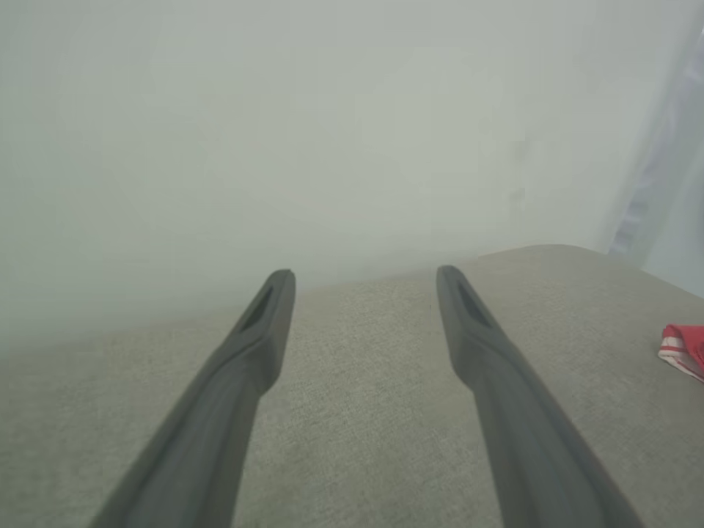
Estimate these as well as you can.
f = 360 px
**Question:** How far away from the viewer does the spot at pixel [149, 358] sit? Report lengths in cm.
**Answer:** 27.1 centimetres

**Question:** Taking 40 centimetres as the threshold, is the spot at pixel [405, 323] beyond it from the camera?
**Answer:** no

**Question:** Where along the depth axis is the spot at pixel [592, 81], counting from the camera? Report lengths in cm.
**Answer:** 64.9 centimetres

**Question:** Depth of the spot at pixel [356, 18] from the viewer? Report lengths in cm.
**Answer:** 42.6 centimetres

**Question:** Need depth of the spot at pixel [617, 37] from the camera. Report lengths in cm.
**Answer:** 63.0 centimetres

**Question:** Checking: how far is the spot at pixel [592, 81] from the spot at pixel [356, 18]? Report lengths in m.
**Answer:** 0.521 metres

